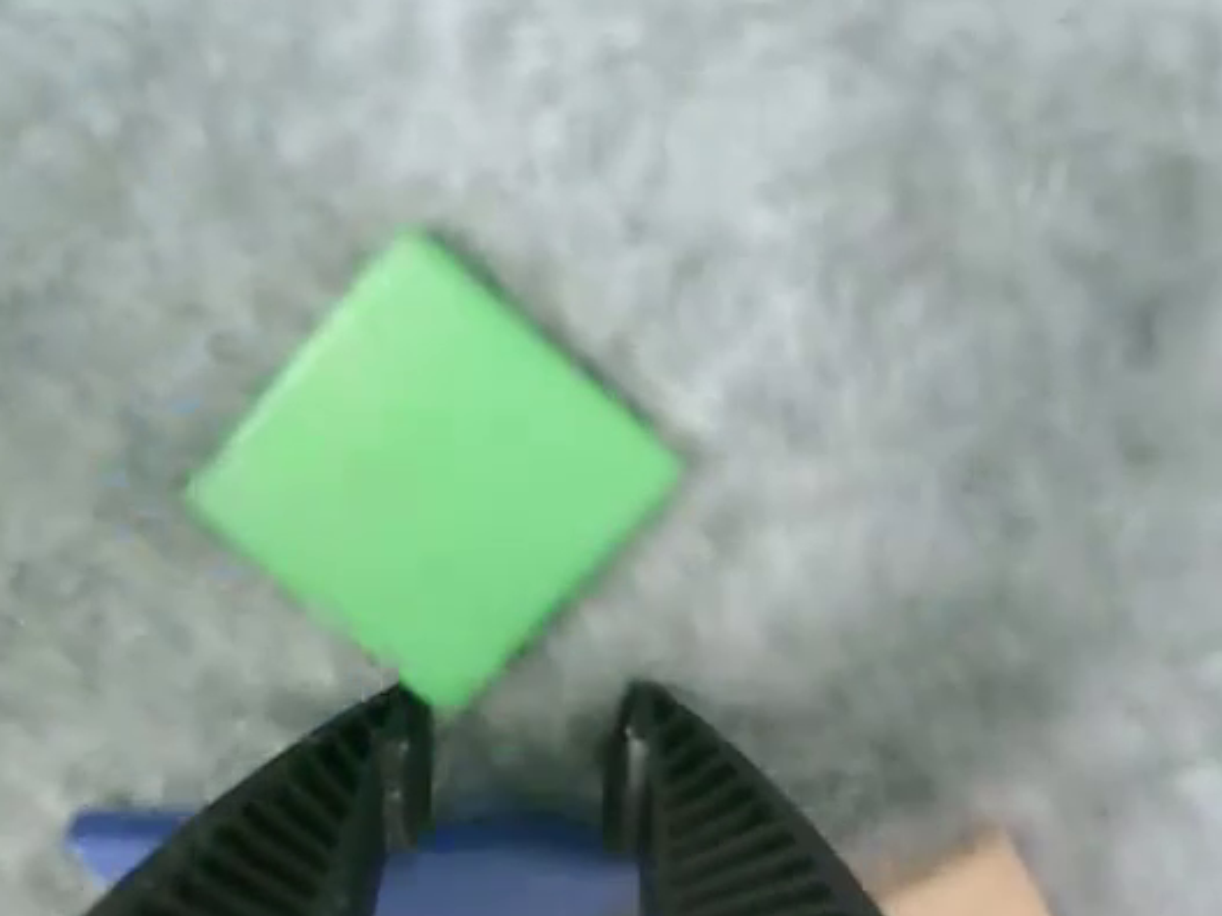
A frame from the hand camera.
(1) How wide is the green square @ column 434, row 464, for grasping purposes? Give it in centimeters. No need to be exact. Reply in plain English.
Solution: From the image, the width of the green square @ column 434, row 464 is estimated at 3 cm.
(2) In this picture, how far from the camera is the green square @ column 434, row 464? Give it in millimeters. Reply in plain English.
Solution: The green square @ column 434, row 464 has a depth from the camera of 97 mm.
